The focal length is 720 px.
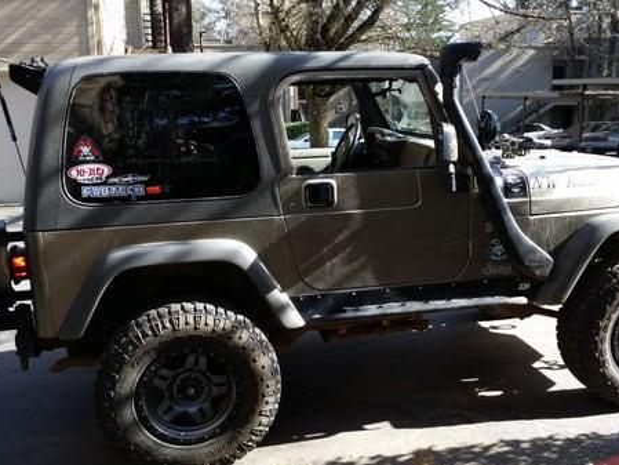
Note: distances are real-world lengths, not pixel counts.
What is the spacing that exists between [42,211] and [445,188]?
1994 millimetres

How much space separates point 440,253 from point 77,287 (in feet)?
6.04

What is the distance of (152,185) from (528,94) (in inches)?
1309

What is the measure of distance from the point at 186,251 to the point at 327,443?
53.9 inches

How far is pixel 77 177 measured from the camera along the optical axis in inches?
136

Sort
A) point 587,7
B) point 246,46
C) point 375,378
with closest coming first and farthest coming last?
point 375,378 → point 587,7 → point 246,46

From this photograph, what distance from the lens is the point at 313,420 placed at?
4.27 meters

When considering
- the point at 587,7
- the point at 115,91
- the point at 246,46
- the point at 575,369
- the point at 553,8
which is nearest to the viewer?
the point at 115,91

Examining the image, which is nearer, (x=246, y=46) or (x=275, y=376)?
(x=275, y=376)

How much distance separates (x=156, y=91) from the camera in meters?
3.53

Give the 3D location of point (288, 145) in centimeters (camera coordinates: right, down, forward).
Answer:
(-11, -45, 374)

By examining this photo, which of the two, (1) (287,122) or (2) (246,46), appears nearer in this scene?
(1) (287,122)

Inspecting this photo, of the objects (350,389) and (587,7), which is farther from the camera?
(587,7)

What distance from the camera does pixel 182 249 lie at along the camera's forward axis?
136 inches

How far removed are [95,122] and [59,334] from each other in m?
1.02

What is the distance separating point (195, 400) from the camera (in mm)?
3667

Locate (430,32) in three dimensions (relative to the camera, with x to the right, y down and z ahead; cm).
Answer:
(227, -374, 1338)

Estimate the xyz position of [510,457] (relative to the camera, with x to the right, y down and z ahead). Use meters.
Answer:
(1.04, 1.16, 3.67)

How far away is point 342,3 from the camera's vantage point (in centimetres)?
1124

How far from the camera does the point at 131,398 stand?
3.50 metres

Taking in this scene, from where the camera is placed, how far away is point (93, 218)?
11.3 ft

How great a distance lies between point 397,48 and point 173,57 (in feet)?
34.4

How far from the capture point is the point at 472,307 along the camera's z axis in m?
3.91
